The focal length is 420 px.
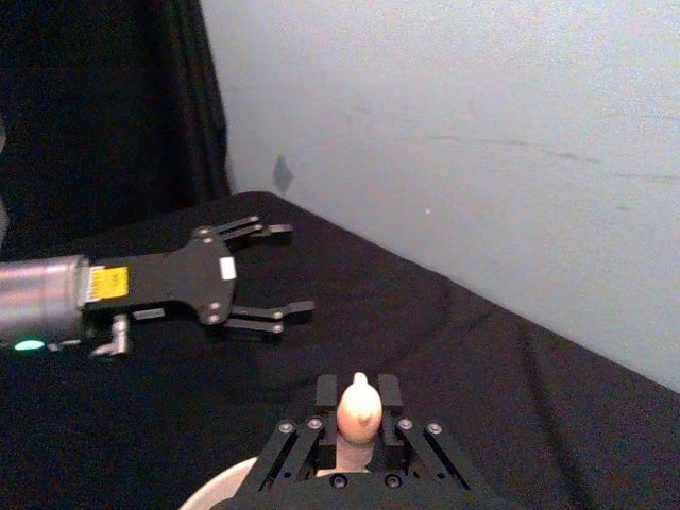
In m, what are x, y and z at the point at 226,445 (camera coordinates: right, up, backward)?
(-0.086, -0.148, -0.324)

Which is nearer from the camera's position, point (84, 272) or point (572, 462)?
point (84, 272)

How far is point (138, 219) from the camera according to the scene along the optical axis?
0.872 metres

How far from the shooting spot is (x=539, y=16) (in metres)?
0.341

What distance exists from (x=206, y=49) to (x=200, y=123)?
0.456 ft

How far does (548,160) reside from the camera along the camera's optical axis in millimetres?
376

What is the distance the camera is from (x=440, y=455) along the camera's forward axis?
126 mm

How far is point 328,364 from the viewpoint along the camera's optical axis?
0.396 metres

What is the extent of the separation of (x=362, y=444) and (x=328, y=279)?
386mm

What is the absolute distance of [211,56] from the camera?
804 millimetres

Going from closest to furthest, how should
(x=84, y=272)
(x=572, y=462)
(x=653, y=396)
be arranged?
(x=84, y=272), (x=572, y=462), (x=653, y=396)

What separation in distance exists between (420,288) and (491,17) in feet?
0.931

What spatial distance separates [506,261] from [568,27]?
0.223m

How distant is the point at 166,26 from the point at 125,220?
1.251 ft

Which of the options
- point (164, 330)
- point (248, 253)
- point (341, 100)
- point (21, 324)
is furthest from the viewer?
point (248, 253)

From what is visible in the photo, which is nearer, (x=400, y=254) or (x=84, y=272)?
(x=84, y=272)

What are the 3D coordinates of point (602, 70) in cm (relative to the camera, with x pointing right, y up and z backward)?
(20.4, 14.3, -31.9)

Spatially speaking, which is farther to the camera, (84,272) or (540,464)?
(540,464)

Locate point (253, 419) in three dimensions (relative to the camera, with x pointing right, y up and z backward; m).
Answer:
(-0.070, -0.136, -0.346)

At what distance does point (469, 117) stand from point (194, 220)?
1.590 feet

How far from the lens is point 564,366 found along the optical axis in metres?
0.376

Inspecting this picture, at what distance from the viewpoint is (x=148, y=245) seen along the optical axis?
0.654 m

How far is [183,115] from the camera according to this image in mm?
816
